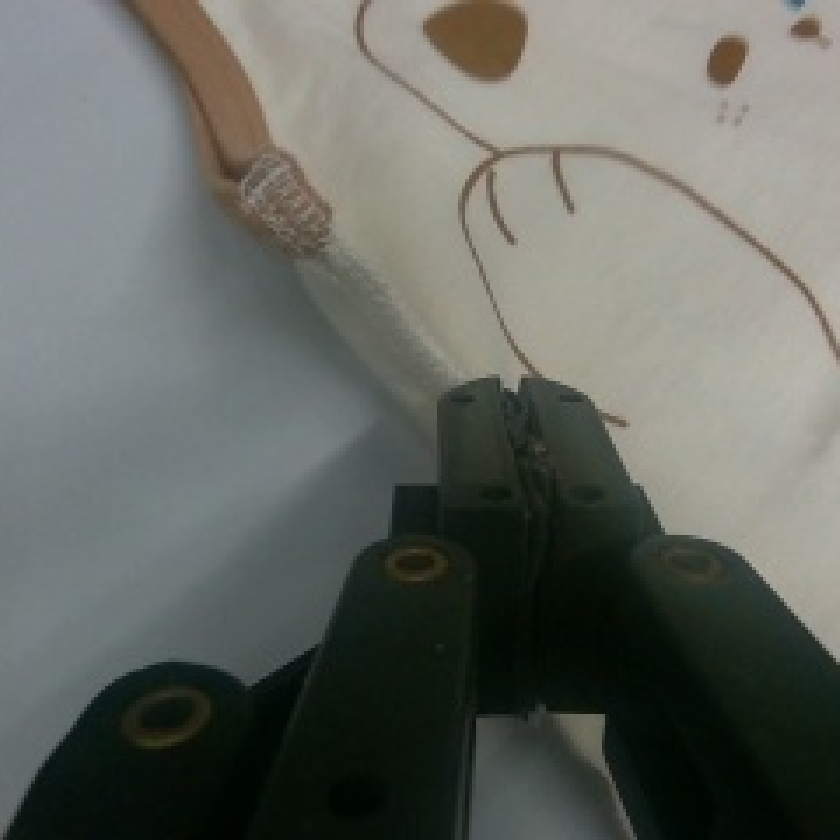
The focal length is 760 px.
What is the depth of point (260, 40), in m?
0.147
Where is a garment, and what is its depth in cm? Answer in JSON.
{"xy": [796, 218], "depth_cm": 13.8}
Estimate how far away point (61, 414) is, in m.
0.119
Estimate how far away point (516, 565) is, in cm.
7.9
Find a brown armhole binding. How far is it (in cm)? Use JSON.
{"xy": [264, 190], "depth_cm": 11.9}
